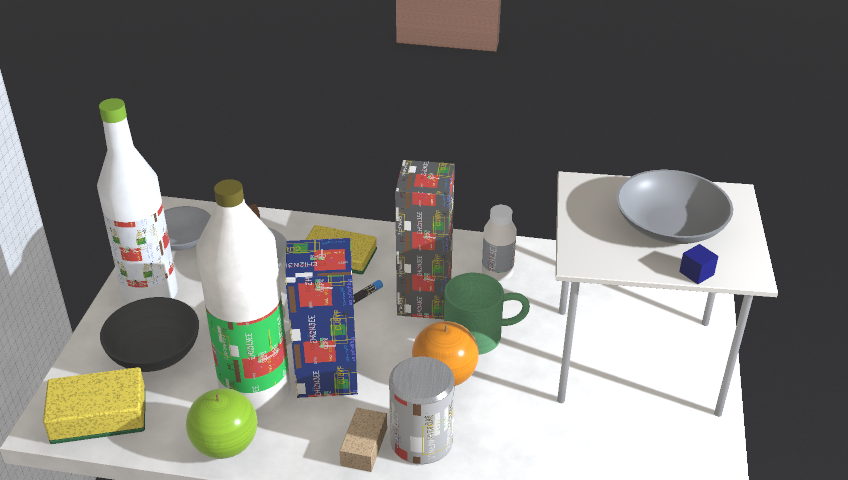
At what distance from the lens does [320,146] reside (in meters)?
3.002

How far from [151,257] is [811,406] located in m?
1.481

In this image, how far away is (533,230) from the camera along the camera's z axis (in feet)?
8.865

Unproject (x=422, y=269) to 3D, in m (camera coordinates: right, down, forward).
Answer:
(-0.002, 0.038, 1.379)

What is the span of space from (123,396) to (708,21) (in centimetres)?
287.1

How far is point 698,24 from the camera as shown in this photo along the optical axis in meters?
3.608

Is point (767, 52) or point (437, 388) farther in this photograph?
point (767, 52)

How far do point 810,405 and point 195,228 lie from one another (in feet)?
4.527

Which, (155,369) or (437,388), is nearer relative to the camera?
(437,388)

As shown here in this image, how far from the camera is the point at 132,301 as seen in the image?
1.438 meters

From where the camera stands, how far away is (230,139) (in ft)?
9.936

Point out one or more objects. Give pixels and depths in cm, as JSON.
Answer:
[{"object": "box", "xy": [363, 439], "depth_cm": 122.7}]

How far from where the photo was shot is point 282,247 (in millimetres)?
1521

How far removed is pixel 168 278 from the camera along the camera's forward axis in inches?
56.55

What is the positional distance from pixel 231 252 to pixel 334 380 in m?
0.244

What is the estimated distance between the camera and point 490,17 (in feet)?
11.060

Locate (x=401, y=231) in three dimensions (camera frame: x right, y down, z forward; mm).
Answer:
(-29, -11, 1344)

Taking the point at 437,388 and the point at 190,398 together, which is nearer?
the point at 437,388
